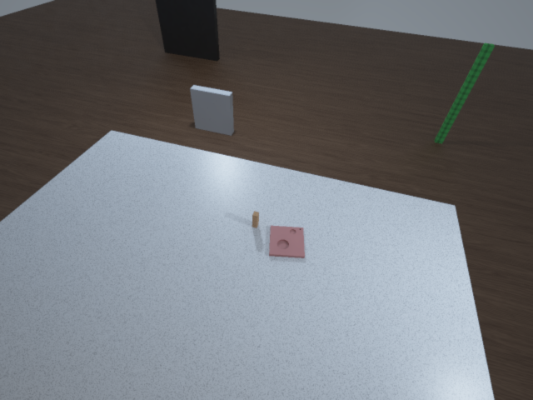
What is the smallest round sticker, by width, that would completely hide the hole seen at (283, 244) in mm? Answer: 33
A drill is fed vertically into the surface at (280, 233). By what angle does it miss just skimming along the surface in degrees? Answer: 90
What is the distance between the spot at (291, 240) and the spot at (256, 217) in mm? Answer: 118
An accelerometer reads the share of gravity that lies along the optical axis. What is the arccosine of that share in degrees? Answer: 45
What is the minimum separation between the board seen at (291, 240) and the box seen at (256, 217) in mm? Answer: 36
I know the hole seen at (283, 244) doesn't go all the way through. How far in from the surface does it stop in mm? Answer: 6
